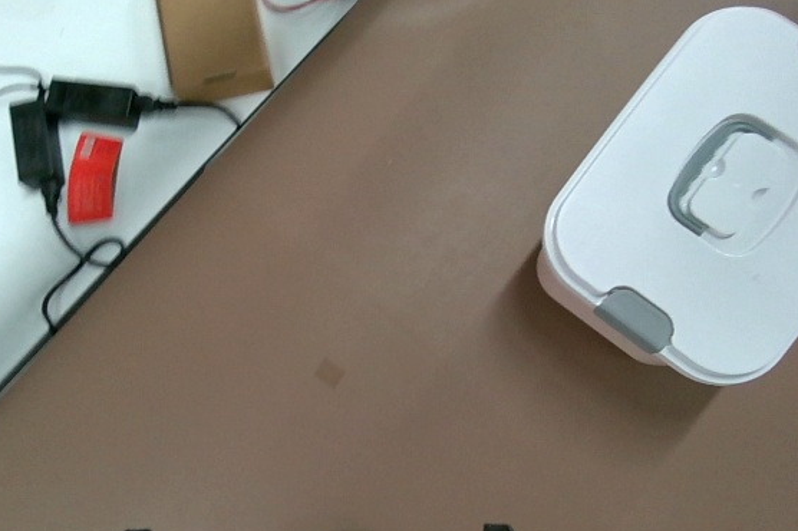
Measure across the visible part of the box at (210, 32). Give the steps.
Physical size ~ 12.1 cm
Edge pixels: (164, 42), (259, 23)
Apparent size = sqrt((259 - 164)**2 + (42 - 23)**2) = 97 px
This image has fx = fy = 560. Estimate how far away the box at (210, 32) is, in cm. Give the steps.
Depth = focal length * physical size / apparent size = 560 * 12.1 / 97 = 69.9 cm
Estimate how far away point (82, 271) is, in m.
0.673
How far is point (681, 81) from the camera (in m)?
0.505
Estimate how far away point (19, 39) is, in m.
0.723
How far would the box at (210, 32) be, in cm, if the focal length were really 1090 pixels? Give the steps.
Depth = focal length * physical size / apparent size = 1090 * 12.1 / 97 = 136.0 cm
